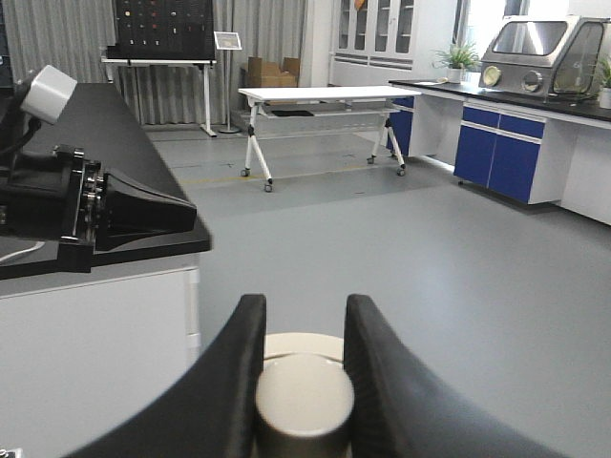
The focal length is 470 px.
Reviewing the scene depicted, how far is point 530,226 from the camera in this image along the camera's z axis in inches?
123.69

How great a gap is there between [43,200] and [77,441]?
79.4 cm

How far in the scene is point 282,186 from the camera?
12.511ft

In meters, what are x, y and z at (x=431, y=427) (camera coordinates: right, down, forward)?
(0.018, 0.031, 0.069)

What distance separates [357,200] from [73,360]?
278.1cm

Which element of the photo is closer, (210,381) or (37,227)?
(210,381)

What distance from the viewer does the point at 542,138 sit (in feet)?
10.431

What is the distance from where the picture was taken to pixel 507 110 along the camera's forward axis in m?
3.401

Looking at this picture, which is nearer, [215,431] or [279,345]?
[215,431]

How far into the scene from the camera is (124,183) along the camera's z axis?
1.190 ft

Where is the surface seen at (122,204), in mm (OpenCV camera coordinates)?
(-135, -7, 346)

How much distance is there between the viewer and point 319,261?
255.1cm

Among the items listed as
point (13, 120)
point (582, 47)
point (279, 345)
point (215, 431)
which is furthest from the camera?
point (582, 47)

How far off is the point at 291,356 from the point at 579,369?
2.038 m

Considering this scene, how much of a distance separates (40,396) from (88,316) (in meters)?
0.178

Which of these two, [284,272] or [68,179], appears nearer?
[68,179]

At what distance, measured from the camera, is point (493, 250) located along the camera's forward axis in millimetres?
2760

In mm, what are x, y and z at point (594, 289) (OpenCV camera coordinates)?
(1438, 383, 2389)

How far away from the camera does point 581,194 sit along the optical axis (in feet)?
10.904

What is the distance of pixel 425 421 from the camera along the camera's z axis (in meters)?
0.070

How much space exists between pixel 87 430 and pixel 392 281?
1683 millimetres

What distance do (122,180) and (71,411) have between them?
73.9cm

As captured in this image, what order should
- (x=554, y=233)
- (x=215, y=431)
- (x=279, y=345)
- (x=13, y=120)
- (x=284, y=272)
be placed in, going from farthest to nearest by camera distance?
(x=554, y=233) → (x=284, y=272) → (x=13, y=120) → (x=279, y=345) → (x=215, y=431)
